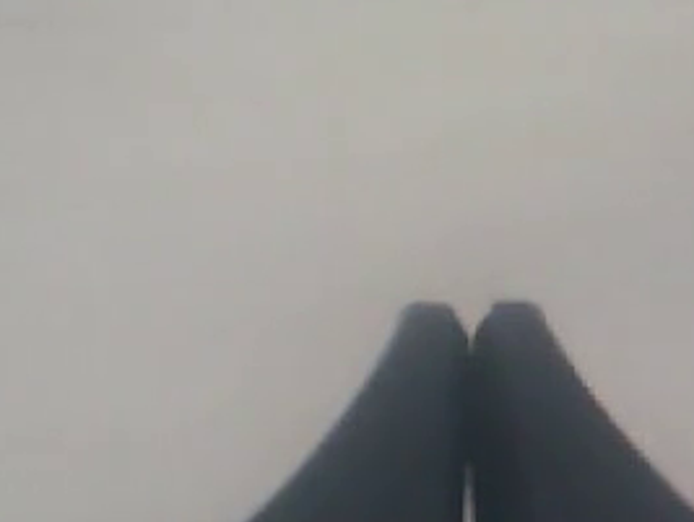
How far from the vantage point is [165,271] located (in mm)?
420

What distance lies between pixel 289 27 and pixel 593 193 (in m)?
0.165

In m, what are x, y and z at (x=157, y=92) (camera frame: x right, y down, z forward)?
(-0.073, -0.065, 0.498)

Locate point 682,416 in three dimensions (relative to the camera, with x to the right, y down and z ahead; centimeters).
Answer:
(9.2, 4.3, 35.5)

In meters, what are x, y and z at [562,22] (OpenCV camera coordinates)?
(0.089, -0.098, 0.518)

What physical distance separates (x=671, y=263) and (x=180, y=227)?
162 millimetres

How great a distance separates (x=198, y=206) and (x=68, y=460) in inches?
4.25

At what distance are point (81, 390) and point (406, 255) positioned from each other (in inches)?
4.13

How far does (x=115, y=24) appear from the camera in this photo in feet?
1.777

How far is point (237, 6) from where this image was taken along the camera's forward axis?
54.7 cm

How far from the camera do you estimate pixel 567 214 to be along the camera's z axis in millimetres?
422

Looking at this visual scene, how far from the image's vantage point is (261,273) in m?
0.415

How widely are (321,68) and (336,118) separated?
3.5 cm

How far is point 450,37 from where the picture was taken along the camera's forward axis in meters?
0.515

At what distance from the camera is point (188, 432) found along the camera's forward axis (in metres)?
0.368

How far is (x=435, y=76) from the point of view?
493 millimetres

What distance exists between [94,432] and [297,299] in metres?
0.070

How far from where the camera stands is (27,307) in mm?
414
